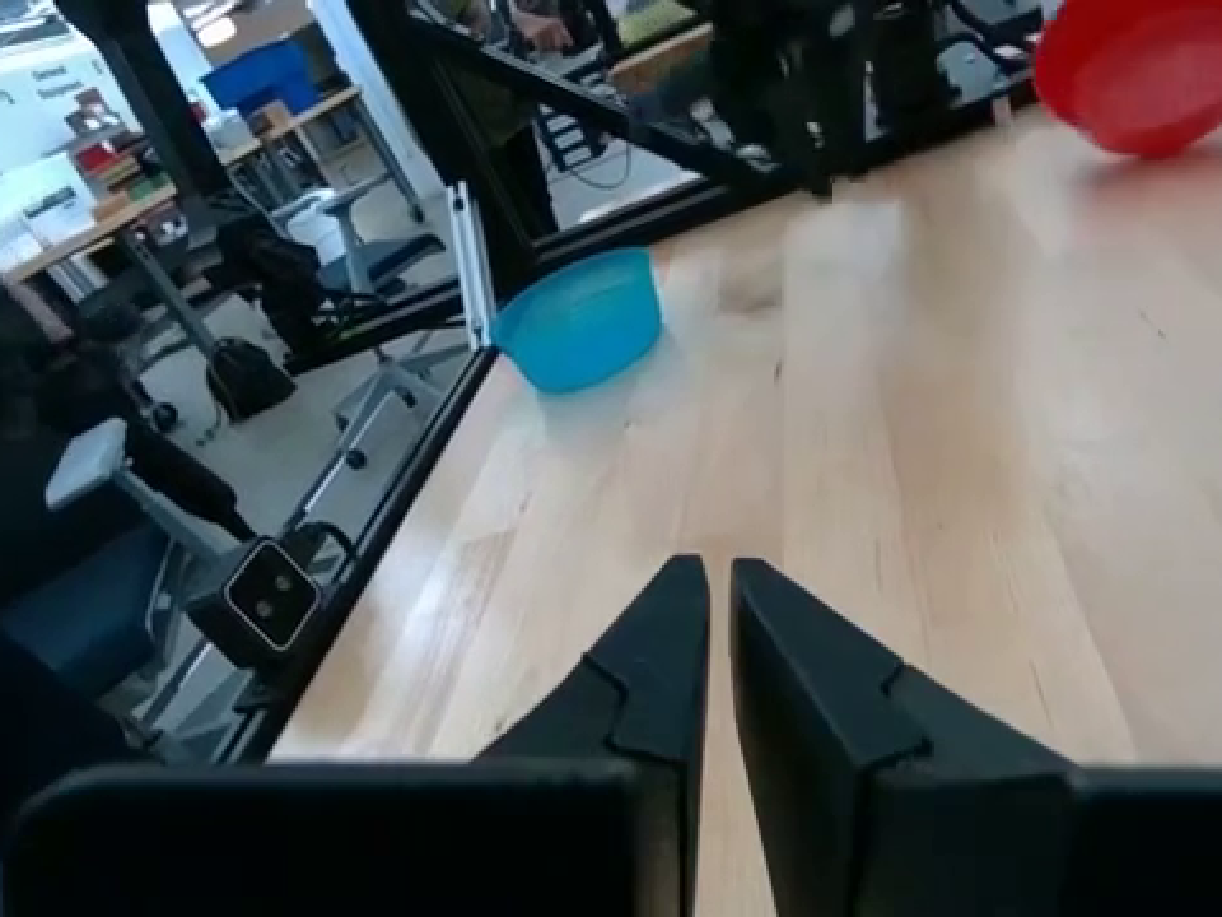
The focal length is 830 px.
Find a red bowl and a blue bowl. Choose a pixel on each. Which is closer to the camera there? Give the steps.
Red bowl: pixel (1149, 64), depth ≈ 44.4 cm
Blue bowl: pixel (579, 327), depth ≈ 51.3 cm
Depths: 44.4 < 51.3
Closer to the camera: red bowl
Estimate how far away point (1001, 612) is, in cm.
25.5
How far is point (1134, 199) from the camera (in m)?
0.426
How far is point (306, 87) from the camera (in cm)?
452.0
